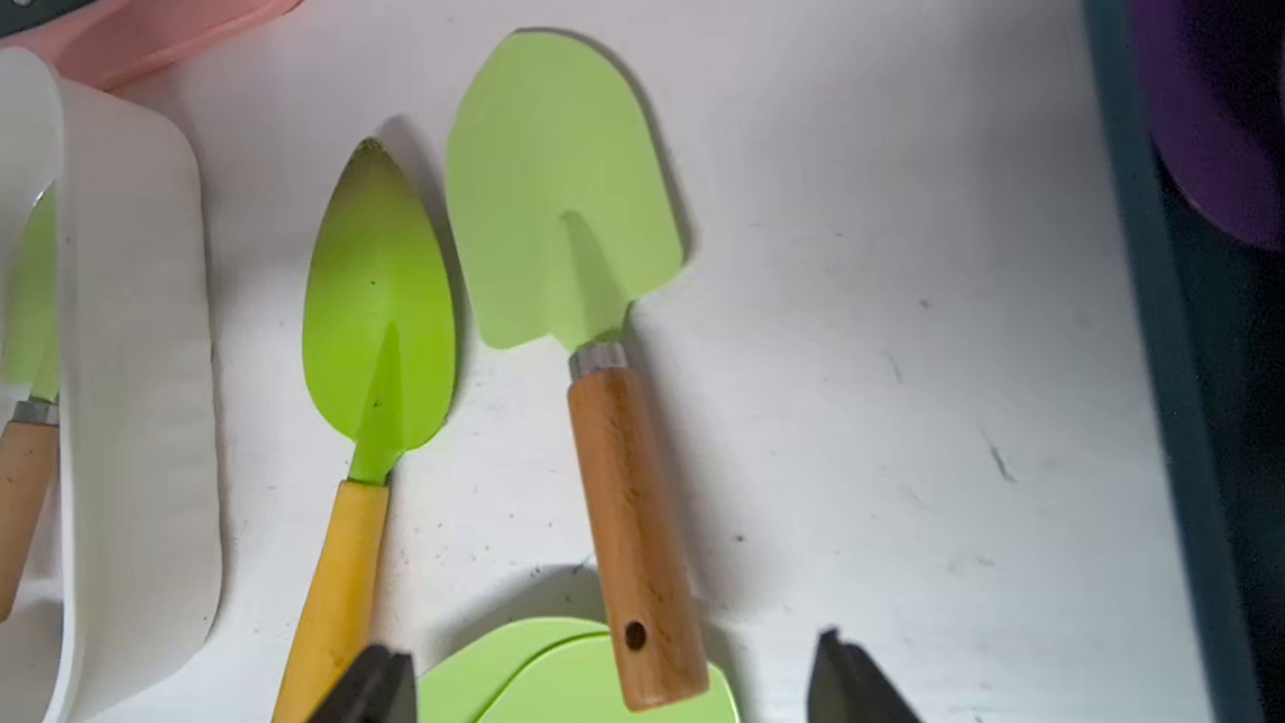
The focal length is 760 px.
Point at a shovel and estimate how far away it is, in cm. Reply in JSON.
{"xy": [558, 190], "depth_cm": 24.7}
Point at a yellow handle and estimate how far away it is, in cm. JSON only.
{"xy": [341, 592], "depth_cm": 25.2}
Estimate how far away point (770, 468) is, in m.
0.211
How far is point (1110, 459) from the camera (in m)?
0.176
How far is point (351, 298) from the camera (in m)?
0.272
